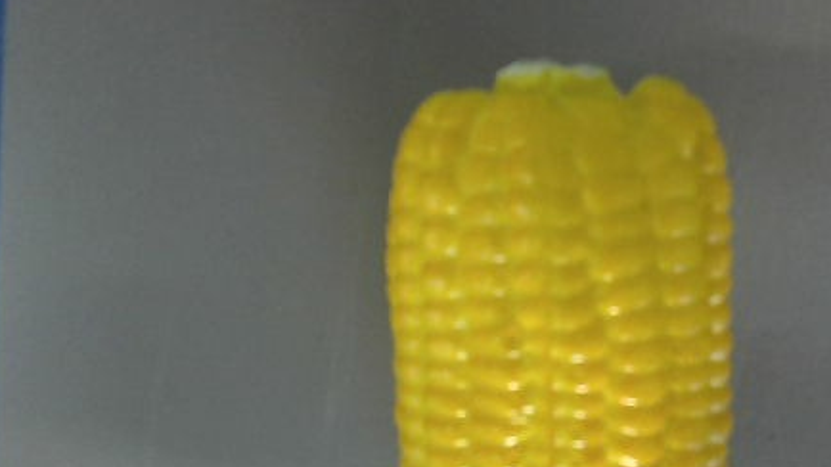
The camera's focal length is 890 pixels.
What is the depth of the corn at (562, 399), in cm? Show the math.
True span ≈ 4.7 cm
Opposite edges: (397, 399), (728, 399)
Apparent span = 728 - 397 = 331 px
Depth = focal length × true span / apparent span = 890 × 4.7 / 331 = 12.6 cm
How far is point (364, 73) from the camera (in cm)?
16.7
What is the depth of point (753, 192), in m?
0.170
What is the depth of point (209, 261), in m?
0.173
